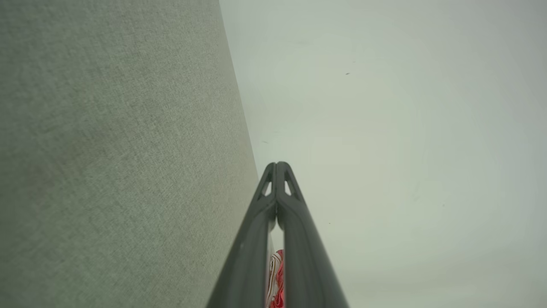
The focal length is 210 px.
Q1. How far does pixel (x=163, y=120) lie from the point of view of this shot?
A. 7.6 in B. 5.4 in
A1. A.

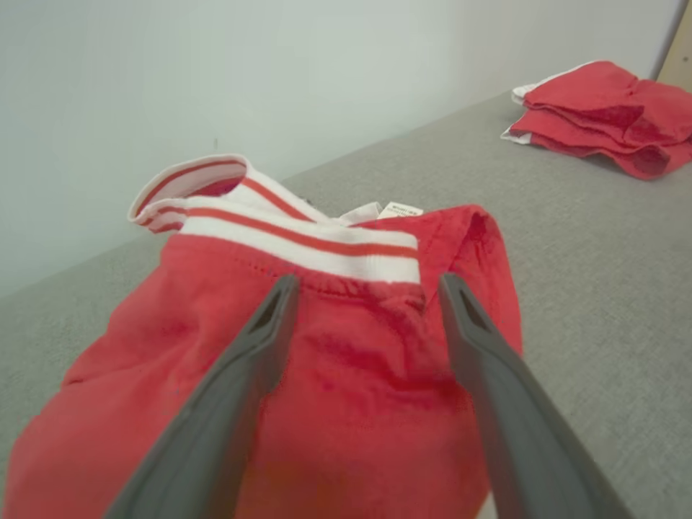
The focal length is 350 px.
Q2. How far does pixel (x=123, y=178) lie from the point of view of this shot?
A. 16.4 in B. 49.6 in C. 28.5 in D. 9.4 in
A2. A.

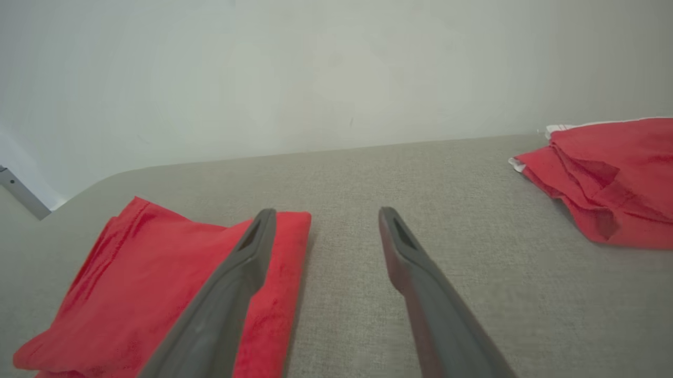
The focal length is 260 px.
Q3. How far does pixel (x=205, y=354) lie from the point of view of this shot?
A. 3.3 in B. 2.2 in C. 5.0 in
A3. B.

